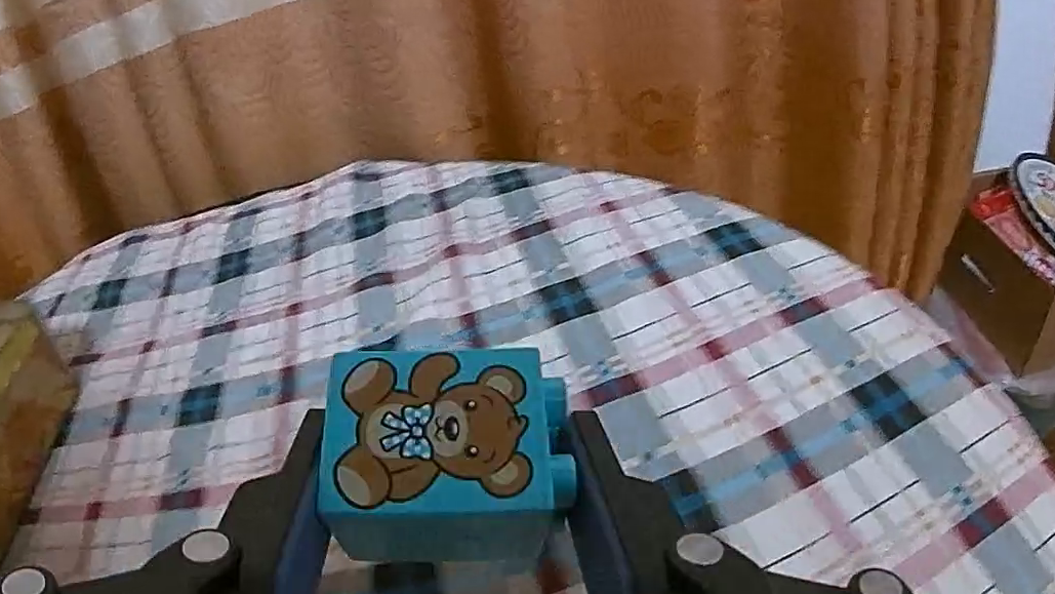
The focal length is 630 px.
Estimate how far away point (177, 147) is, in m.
0.431
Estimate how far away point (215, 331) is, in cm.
29.7
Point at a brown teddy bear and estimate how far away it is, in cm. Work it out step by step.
Pixel: (419, 434)
Edge pixels: (357, 434), (526, 420)
Size in pixels = √((526 − 357)² + (434 − 420)²) = 170 px
Real size ≈ 2.8 cm
Distance from the camera = focal length × real size / size in pixels = 630 × 2.8 / 170 = 10.4 cm
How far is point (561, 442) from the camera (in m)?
0.110
